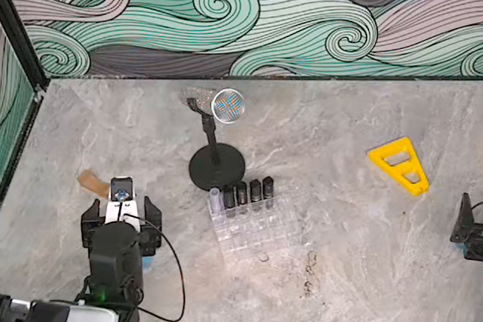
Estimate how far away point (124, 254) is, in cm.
69.7
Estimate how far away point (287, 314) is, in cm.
88.2
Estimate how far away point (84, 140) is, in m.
1.127
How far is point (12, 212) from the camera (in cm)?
102.1
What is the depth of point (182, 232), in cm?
98.9
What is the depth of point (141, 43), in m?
1.244
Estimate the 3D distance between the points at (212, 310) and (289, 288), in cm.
13.4
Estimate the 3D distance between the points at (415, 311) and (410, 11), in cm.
60.8
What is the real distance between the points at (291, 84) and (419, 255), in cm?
48.1
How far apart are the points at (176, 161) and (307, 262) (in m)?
0.335
